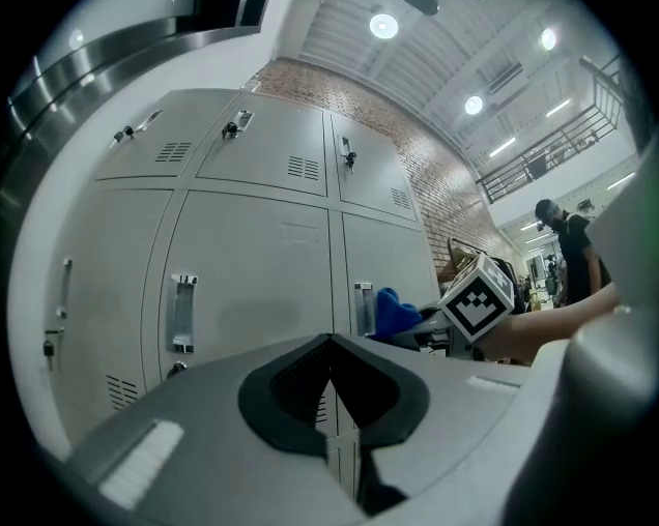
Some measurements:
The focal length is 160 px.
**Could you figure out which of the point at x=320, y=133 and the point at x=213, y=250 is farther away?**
point at x=320, y=133

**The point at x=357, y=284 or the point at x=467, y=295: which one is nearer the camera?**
point at x=467, y=295

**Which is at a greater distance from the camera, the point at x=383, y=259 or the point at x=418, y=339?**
point at x=383, y=259

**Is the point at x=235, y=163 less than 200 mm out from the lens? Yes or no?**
No.

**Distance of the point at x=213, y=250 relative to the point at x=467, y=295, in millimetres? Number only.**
336

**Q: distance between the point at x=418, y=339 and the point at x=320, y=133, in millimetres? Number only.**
553

